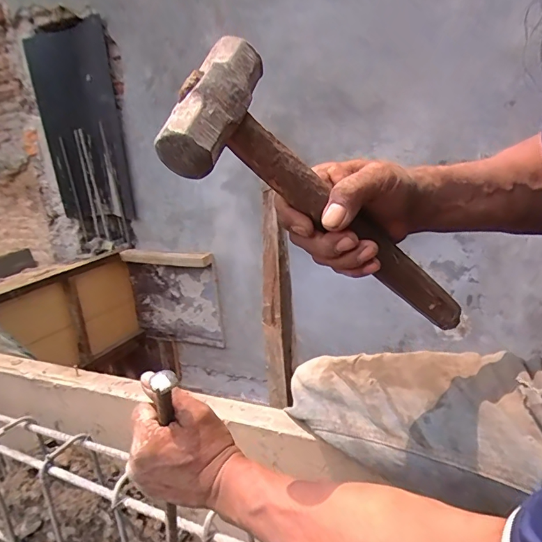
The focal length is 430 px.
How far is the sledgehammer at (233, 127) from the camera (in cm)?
33.8
